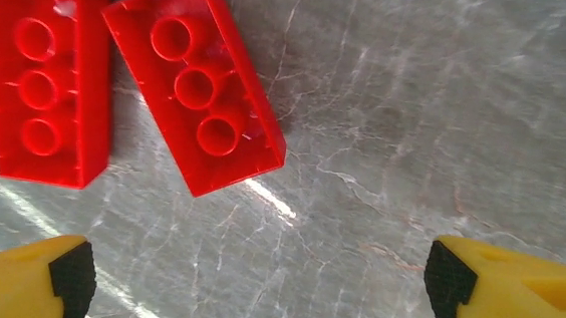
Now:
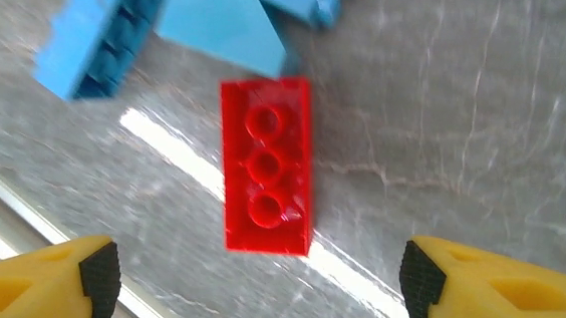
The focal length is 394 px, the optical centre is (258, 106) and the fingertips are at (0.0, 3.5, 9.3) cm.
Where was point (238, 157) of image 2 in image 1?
[7, 76]
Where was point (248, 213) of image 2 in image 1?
[21, 138]
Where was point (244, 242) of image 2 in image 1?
[17, 169]
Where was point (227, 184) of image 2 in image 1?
out of view
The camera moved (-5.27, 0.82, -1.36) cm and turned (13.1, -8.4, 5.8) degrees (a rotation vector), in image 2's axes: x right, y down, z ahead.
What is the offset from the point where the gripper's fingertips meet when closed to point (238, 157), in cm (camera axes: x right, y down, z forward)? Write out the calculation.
Same point in image 1: (7, 76)
Lens distortion: small
With the camera's turn undone = (7, 76) rotated by (-13.1, 8.4, -5.8) degrees = (82, 187)
Disparity in x = 82 - 238 = -156 px
Pixels from centre = 82 - 258 = -176 px
Depth = (focal length * move right - pixels from centre * move ahead) / disparity = (394 * (-5.27) - (-176) * (-1.36)) / (-156) = (-2076.38 - 239.36) / (-156) = -2315.74 / (-156) = 14.8 cm
Right of the camera = (x - centre x) * depth / focal length = (238 - 258) * 14.8 / 394 = -0.8 cm
Down from the camera = (y - centre y) * depth / focal length = (157 - 106) * 14.8 / 394 = 1.9 cm
From the fingertips = (right, down, depth) - fingertips = (-0.8, 1.9, 14.8) - (0.0, 3.5, 9.3) = (-0.8, -1.6, 5.5) cm
If I closed now, would that point be between the fingertips? no
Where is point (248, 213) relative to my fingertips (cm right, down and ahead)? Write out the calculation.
Same point in image 1: (21, 138)
Lens distortion: small
With the camera's turn undone = (21, 138) rotated by (-13.1, 8.4, -5.8) degrees = (93, 247)
Disparity in x = 93 - 248 = -155 px
Pixels from centre = 93 - 258 = -165 px
Depth = (focal length * move right - pixels from centre * move ahead) / disparity = (394 * (-5.27) - (-165) * (-1.36)) / (-155) = (-2076.38 - 224.4) / (-155) = -2300.78 / (-155) = 14.8 cm
Right of the camera = (x - centre x) * depth / focal length = (248 - 258) * 14.8 / 394 = -0.4 cm
Down from the camera = (y - centre y) * depth / focal length = (213 - 106) * 14.8 / 394 = 4.0 cm
From the fingertips = (right, down, depth) - fingertips = (-0.4, 4.0, 14.8) - (0.0, 3.5, 9.3) = (-0.4, 0.5, 5.5) cm
If I closed now, would that point be between the fingertips? no
